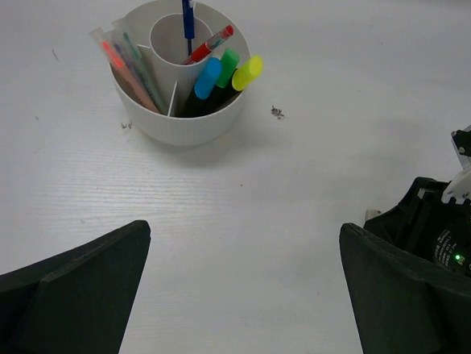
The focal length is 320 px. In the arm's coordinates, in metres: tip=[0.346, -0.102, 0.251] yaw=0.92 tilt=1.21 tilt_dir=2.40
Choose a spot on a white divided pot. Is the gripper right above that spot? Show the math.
White divided pot: pixel (181, 127)
Where the gripper would land: (205, 267)
Error right in the picture ≈ -0.038 m
Error up in the picture ≈ 0.133 m
Picture right, in the arm's axes = (cos(yaw), sin(yaw)) = (cos(0.92), sin(0.92)) = (0.606, 0.796)
Picture up, in the arm's axes = (-sin(yaw), cos(yaw)) = (-0.796, 0.606)
Move = error right × picture right + error up × picture up = -0.038 × (0.606, 0.796) + 0.133 × (-0.796, 0.606) = (-0.129, 0.050) m
Target = tip + move = (0.346, -0.102) + (-0.129, 0.050) = (0.217, -0.052) m
Length of the move = √((-0.129)² + 0.050²) = 0.138 m
Lined up (within 0.02 m)? 0.138 ≥ 0.02, so no
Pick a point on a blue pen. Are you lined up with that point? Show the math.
Blue pen: pixel (187, 14)
Where the gripper would land: (205, 267)
Error right in the picture ≈ -0.040 m
Error up in the picture ≈ 0.226 m
Picture right, in the arm's axes = (cos(yaw), sin(yaw)) = (cos(0.92), sin(0.92)) = (0.606, 0.796)
Picture up, in the arm's axes = (-sin(yaw), cos(yaw)) = (-0.796, 0.606)
Move = error right × picture right + error up × picture up = -0.040 × (0.606, 0.796) + 0.226 × (-0.796, 0.606) = (-0.204, 0.105) m
Target = tip + move = (0.346, -0.102) + (-0.204, 0.105) = (0.142, 0.003) m
Length of the move = √((-0.204)² + 0.105²) = 0.229 m
Lined up (within 0.02 m)? 0.229 ≥ 0.02, so no
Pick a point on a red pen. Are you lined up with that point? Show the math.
Red pen: pixel (211, 43)
Where the gripper would land: (205, 267)
Error right in the picture ≈ -0.016 m
Error up in the picture ≈ 0.189 m
Picture right, in the arm's axes = (cos(yaw), sin(yaw)) = (cos(0.92), sin(0.92)) = (0.606, 0.796)
Picture up, in the arm's axes = (-sin(yaw), cos(yaw)) = (-0.796, 0.606)
Move = error right × picture right + error up × picture up = -0.016 × (0.606, 0.796) + 0.189 × (-0.796, 0.606) = (-0.160, 0.102) m
Target = tip + move = (0.346, -0.102) + (-0.160, 0.102) = (0.186, 0.000) m
Length of the move = √((-0.160)² + 0.102²) = 0.190 m
Lined up (within 0.02 m)? 0.190 ≥ 0.02, so no
